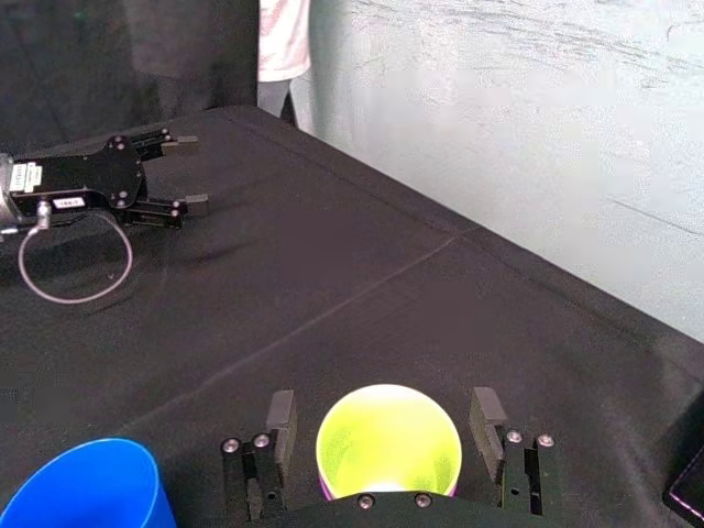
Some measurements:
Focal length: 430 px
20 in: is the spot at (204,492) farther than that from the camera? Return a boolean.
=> false
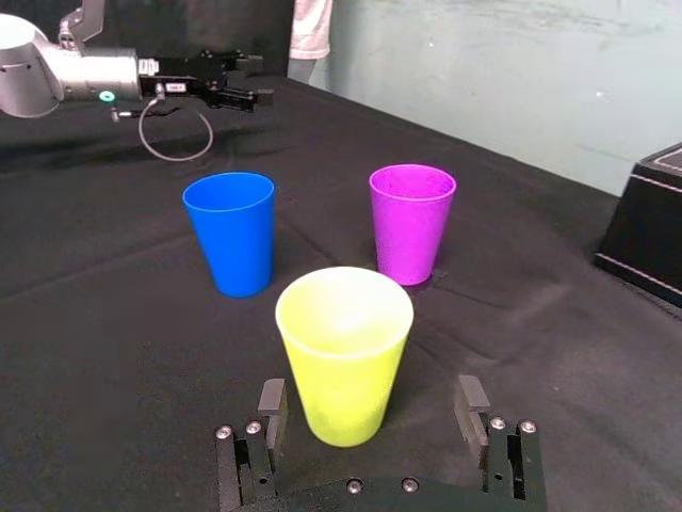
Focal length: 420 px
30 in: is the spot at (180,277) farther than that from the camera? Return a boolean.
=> false
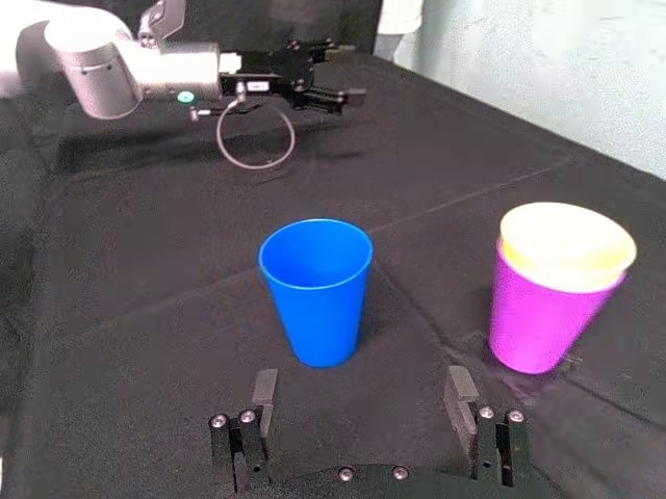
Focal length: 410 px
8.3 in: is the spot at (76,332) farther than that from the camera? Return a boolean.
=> true
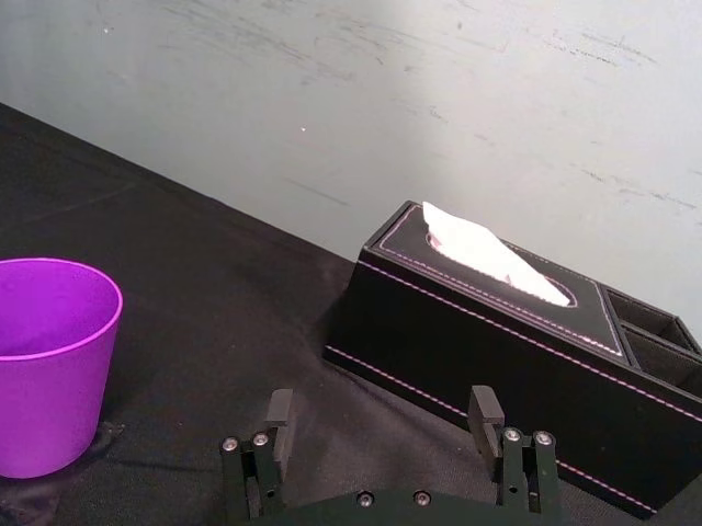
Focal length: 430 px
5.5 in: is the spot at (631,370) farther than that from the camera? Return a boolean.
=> true
